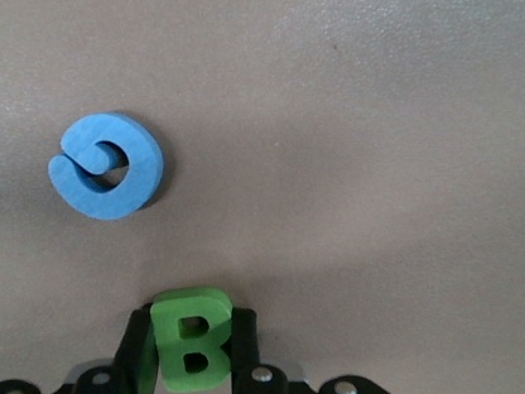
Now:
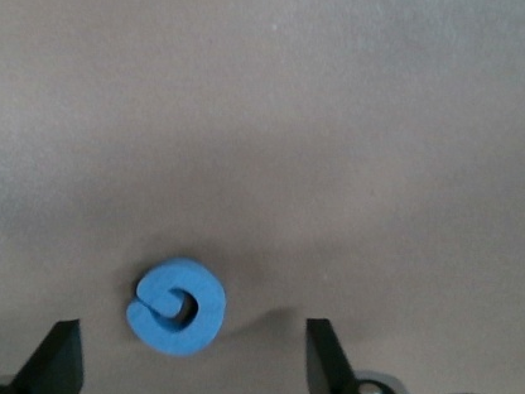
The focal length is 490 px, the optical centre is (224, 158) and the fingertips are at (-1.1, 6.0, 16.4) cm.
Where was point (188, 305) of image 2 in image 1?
[118, 164]
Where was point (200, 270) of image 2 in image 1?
[135, 125]
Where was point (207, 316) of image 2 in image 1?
[139, 176]
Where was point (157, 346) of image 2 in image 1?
[81, 207]
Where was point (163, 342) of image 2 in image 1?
[88, 203]
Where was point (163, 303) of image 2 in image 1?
[89, 158]
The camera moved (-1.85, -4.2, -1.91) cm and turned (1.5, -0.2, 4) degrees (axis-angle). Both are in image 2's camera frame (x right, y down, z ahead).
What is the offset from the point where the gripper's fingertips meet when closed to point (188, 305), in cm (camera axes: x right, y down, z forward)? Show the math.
Match in image 1: (118, 164)
Lens distortion: small
With the camera's turn undone = (118, 164) rotated by (-1.5, 0.2, -4) degrees = (121, 184)
Disparity in y = 184 − 305 = -121 px
Pixels from centre = 184 − 158 = 26 px
Depth = (focal length × move down − pixels from centre × move ahead) ÷ disparity = (490 × (-4.2) − 26 × (-1.91)) ÷ (-121) = (-2058 − (-49.66)) ÷ (-121) = -2008.34 ÷ (-121) = 16.6 cm
Right of the camera = (x − centre x) × depth ÷ focal length = (188 − 224) × 16.6 ÷ 490 = -1.2 cm
Down from the camera = (y − centre y) × depth ÷ focal length = (305 − 158) × 16.6 ÷ 490 = 5.0 cm
Offset = (right, down, depth) − fingertips = (-1.2, 5.0, 16.6) − (-1.1, 6.0, 16.4) = (-0.1, -1.0, 0.2) cm
Would closing now pinch that exact spot? yes
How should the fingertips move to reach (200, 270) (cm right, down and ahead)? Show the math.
Match in image 1: (135, 125)
Lens distortion: small
With the camera's turn undone = (135, 125) rotated by (-1.5, 0.2, -4) degrees = (135, 144)
Disparity in y = 144 − 270 = -126 px
Pixels from centre = 144 − 158 = -14 px
Depth = (focal length × move down − pixels from centre × move ahead) ÷ disparity = (490 × (-4.2) − (-14) × (-1.91)) ÷ (-126) = (-2058 − 26.74) ÷ (-126) = -2084.74 ÷ (-126) = 16.5 cm
Right of the camera = (x − centre x) × depth ÷ focal length = (200 − 224) × 16.5 ÷ 490 = -0.8 cm
Down from the camera = (y − centre y) × depth ÷ focal length = (270 − 158) × 16.5 ÷ 490 = 3.8 cm
Offset = (right, down, depth) − fingertips = (-0.8, 3.8, 16.5) − (-1.1, 6.0, 16.4) = (0.3, -2.2, 0.1) cm
Would closing now pinch that exact spot? no
